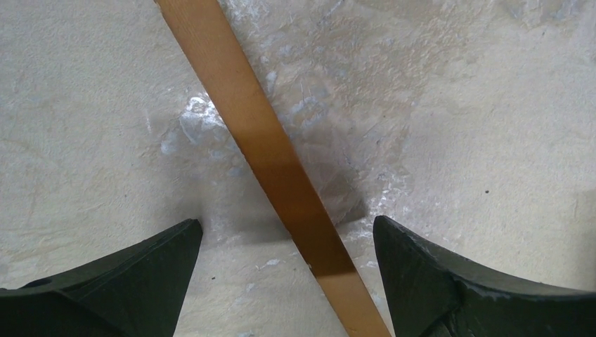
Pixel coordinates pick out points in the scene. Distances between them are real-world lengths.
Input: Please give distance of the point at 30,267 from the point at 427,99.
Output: 21.1 centimetres.
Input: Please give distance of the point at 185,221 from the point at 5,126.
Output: 8.7 centimetres.
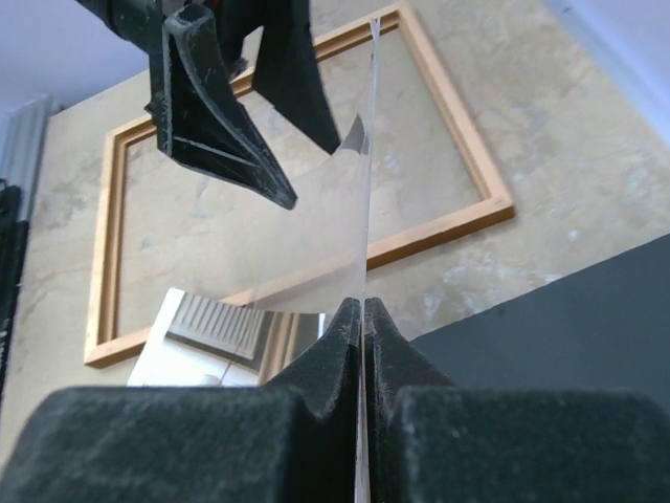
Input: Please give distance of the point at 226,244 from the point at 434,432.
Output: 47.7 centimetres.
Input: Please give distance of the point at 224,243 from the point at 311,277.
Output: 12.2 centimetres.
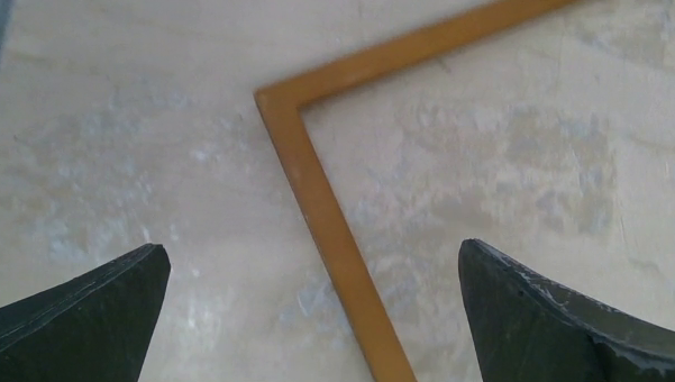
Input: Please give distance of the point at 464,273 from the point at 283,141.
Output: 15.8 centimetres.
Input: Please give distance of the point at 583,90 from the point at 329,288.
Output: 21.1 centimetres.
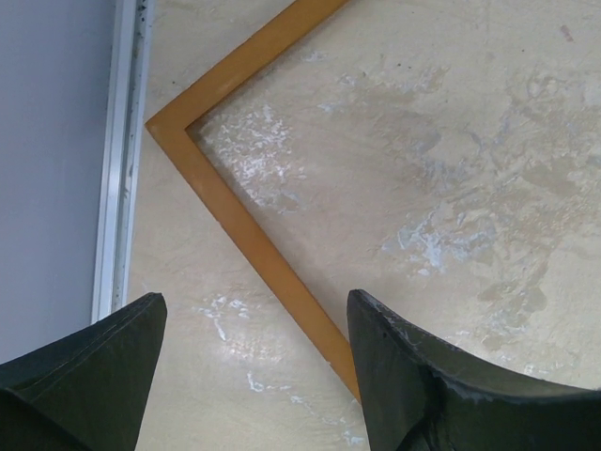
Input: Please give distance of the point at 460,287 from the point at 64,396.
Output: 27.9 centimetres.
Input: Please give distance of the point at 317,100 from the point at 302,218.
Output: 8.4 centimetres.
